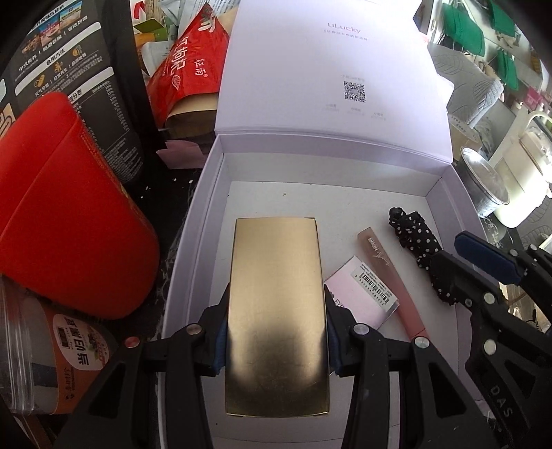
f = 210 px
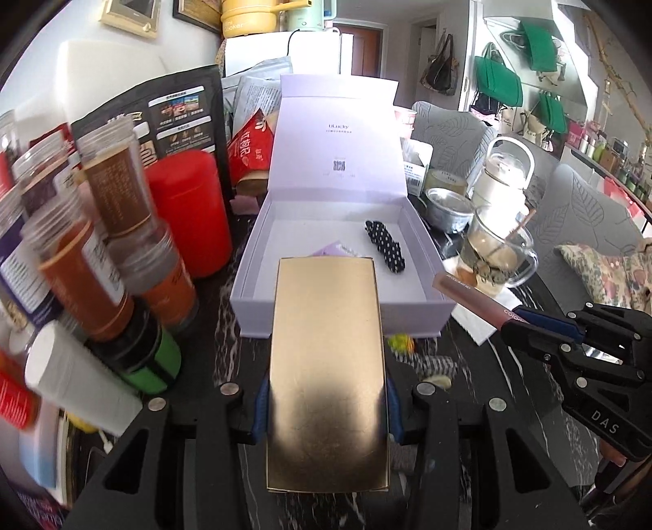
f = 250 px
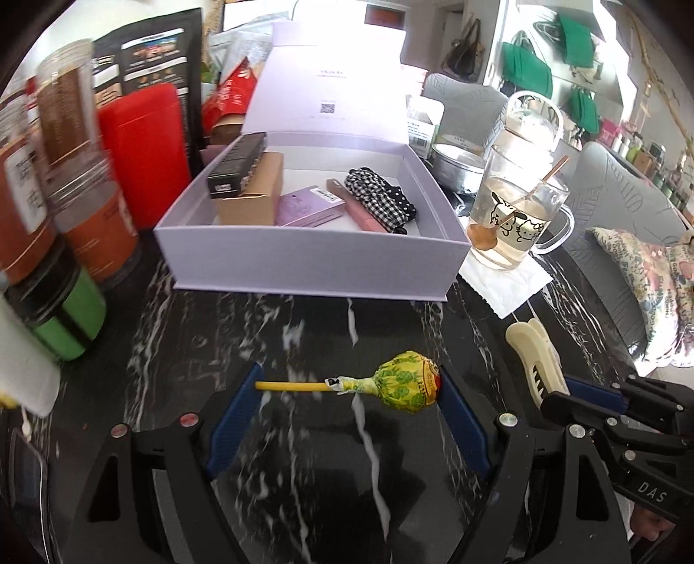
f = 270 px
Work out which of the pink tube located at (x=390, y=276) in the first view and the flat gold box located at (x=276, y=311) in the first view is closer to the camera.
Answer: The flat gold box
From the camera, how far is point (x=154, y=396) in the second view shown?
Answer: 19.0 centimeters
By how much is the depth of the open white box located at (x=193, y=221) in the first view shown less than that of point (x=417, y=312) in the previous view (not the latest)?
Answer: 11.3 centimeters
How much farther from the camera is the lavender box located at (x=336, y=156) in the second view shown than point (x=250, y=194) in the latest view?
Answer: 19.8 centimeters
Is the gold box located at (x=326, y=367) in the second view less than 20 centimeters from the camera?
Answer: Yes
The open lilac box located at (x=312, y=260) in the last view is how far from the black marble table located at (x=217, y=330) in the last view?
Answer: 8.2 centimeters
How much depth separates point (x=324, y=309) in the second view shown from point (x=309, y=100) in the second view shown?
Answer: 29.5 centimeters
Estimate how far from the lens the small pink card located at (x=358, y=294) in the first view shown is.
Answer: 12.8 centimeters
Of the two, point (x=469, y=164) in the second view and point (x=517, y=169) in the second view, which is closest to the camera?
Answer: Point (x=517, y=169) in the second view
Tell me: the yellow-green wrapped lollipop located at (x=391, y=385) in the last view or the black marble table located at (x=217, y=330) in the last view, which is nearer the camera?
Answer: The yellow-green wrapped lollipop
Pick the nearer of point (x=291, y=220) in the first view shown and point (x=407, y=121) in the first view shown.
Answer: Point (x=291, y=220) in the first view shown
